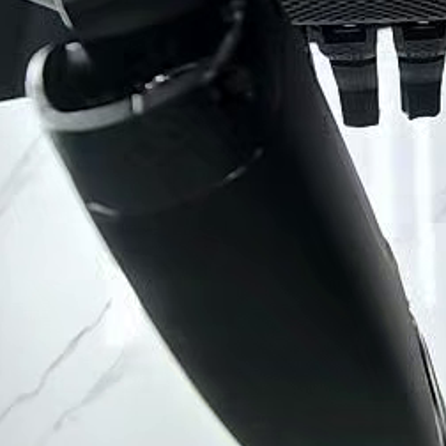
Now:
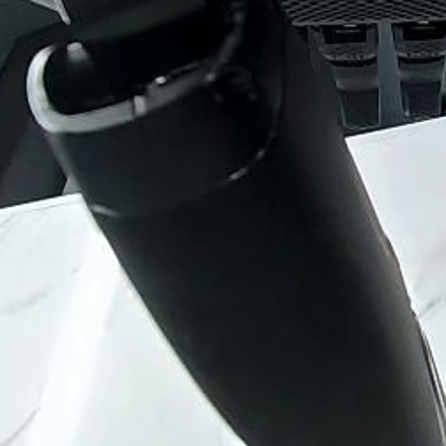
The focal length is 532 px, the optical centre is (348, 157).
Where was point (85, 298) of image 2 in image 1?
hidden
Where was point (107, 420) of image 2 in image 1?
hidden
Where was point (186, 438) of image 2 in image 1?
hidden
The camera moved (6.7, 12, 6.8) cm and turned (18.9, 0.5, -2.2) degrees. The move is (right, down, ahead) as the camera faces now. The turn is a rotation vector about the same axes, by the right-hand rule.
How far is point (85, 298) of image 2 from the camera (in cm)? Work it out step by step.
Match in image 1: hidden, so can't triangulate
Depth ≈ 87.6 cm
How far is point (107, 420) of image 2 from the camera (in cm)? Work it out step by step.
Match in image 1: hidden, so can't triangulate
Depth ≈ 75.5 cm
